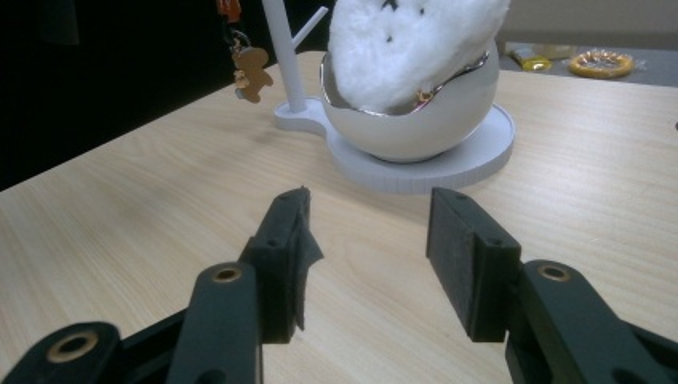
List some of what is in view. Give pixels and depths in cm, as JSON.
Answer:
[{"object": "bowl", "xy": [414, 127], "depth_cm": 23.0}]

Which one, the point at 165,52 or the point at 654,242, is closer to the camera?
the point at 654,242

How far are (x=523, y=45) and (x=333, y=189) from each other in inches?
93.35

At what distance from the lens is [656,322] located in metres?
0.167

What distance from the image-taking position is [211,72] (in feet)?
2.230

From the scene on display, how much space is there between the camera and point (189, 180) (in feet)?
1.102

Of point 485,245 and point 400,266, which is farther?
point 400,266

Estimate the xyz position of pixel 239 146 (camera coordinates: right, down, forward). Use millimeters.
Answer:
(-108, -49, 377)

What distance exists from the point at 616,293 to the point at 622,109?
22.9 centimetres

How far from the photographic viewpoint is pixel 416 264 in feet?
0.711

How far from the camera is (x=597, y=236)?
0.213m

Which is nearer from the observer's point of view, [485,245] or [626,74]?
[485,245]

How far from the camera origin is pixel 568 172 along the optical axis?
0.867ft

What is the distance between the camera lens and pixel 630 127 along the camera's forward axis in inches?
11.77

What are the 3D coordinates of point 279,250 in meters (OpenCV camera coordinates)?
(-0.012, 0.012, 0.072)

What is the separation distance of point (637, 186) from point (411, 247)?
16.6 centimetres

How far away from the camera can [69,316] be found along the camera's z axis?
225 millimetres

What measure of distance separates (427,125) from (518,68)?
2.166m
